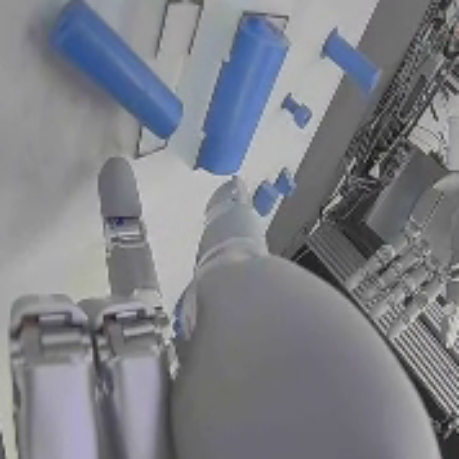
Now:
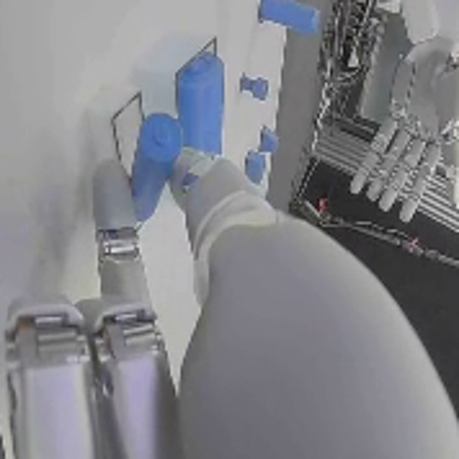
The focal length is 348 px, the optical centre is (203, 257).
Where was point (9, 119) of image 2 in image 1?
out of view
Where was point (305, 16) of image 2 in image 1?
[367, 71]
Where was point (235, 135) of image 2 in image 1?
[260, 154]
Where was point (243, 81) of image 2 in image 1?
[288, 100]
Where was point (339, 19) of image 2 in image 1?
[376, 124]
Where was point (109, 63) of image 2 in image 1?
out of view
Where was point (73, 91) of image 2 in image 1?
out of view
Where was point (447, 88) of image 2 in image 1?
out of view
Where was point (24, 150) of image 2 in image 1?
out of view
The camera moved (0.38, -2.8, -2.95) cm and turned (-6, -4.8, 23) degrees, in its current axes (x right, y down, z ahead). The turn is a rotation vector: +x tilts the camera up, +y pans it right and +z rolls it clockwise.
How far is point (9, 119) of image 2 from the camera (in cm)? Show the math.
Match in image 1: out of view, so can't triangulate
Estimated depth ≈ 9.9 cm
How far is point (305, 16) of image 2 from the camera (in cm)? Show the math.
Match in image 1: (367, 71)
Lens distortion: too large to triangulate
Estimated depth ≈ 22.1 cm
